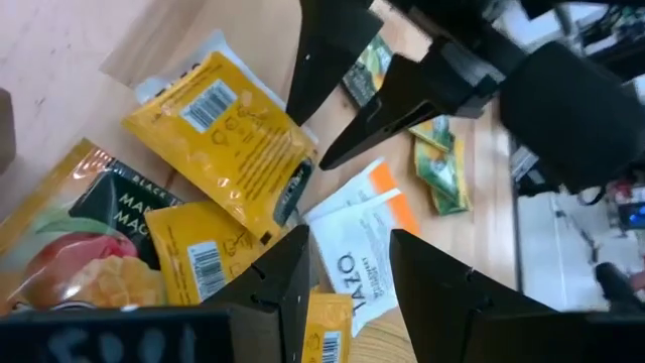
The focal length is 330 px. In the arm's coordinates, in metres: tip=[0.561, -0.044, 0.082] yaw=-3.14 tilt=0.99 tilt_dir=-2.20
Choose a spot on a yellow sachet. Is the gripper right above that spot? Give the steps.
Yellow sachet: pixel (214, 125)
Going straight down, the gripper lands at: (275, 259)
Error right in the picture ≈ -0.036 m
Error up in the picture ≈ 0.053 m
Picture right, in the arm's axes = (cos(yaw), sin(yaw)) = (cos(-3.14), sin(-3.14)) = (-1.000, -0.002)
Picture up, in the arm's axes = (-sin(yaw), cos(yaw)) = (0.002, -1.000)
Move = error right × picture right + error up × picture up = -0.036 × (-1.000, -0.002) + 0.053 × (0.002, -1.000) = (0.036, -0.053) m
Goal = tip + move = (0.561, -0.044) + (0.036, -0.053) = (0.597, -0.097) m
Length of the move = √(0.036² + (-0.053)²) = 0.064 m
Lined up (within 0.02 m)? 0.064 ≥ 0.02, so no
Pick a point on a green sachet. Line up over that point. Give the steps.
Green sachet: pixel (430, 130)
Going straight down, the gripper lands at: (275, 259)
Error right in the picture ≈ 0.136 m
Error up in the picture ≈ 0.118 m
Picture right, in the arm's axes = (cos(yaw), sin(yaw)) = (cos(-3.14), sin(-3.14)) = (-1.000, -0.002)
Picture up, in the arm's axes = (-sin(yaw), cos(yaw)) = (0.002, -1.000)
Move = error right × picture right + error up × picture up = 0.136 × (-1.000, -0.002) + 0.118 × (0.002, -1.000) = (-0.136, -0.118) m
Goal = tip + move = (0.561, -0.044) + (-0.136, -0.118) = (0.425, -0.162) m
Length of the move = √((-0.136)² + (-0.118)²) = 0.180 m
Lined up to begin with (within 0.02 m)? 0.180 ≥ 0.02, so no
